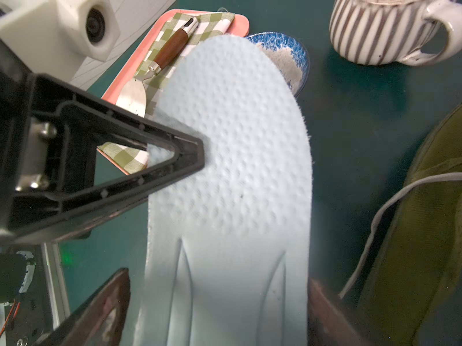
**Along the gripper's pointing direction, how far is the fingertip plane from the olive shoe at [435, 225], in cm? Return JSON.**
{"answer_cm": 5}

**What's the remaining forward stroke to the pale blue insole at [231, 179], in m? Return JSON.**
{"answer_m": 0.02}

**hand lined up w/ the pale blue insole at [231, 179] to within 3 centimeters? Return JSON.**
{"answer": false}

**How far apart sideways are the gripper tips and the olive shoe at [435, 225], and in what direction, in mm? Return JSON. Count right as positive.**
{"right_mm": 162}

